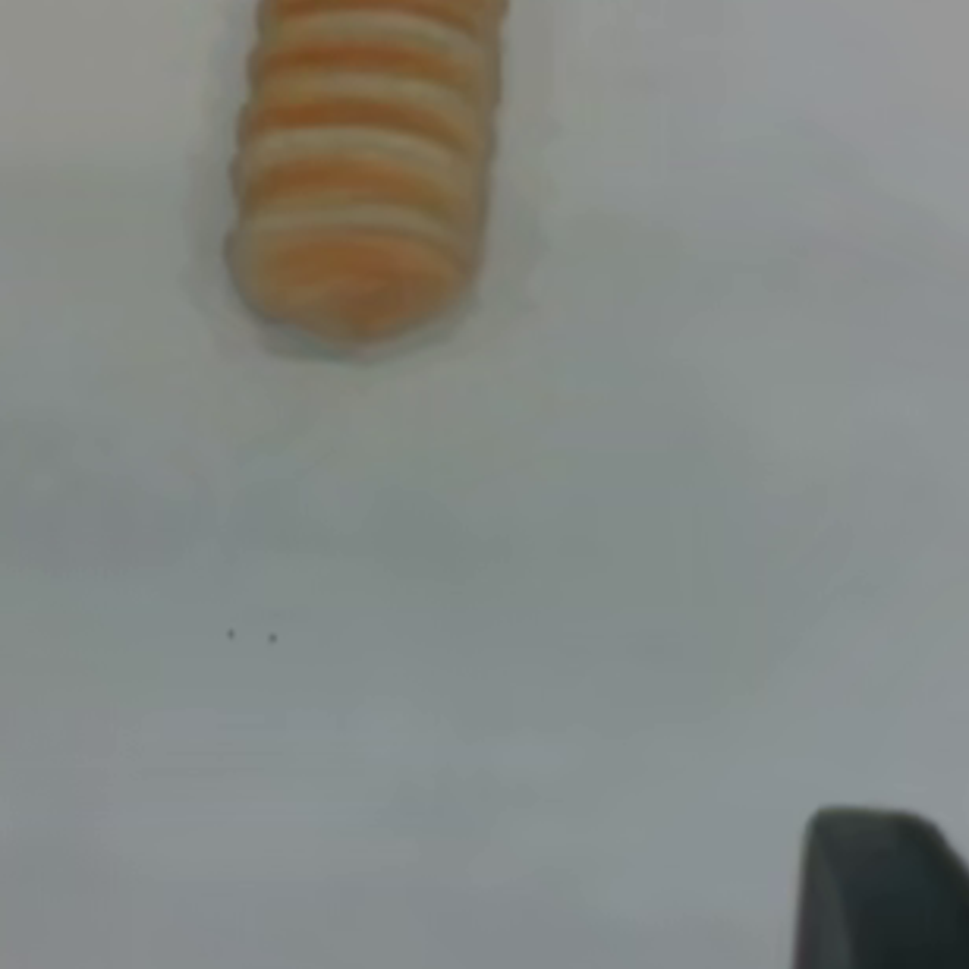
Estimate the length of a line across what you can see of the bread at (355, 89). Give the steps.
Real size ≈ 6.3 cm
Edges: (249, 75), (498, 108)
Apparent size = √((498 - 249)² + (108 - 75)²) = 251 px
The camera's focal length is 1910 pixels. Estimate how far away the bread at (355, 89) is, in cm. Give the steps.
Distance = focal length · real size / apparent size = 1910 · 6.3 / 251 = 47.9 cm
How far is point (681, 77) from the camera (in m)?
0.52
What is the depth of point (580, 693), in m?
0.45
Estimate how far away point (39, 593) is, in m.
0.45
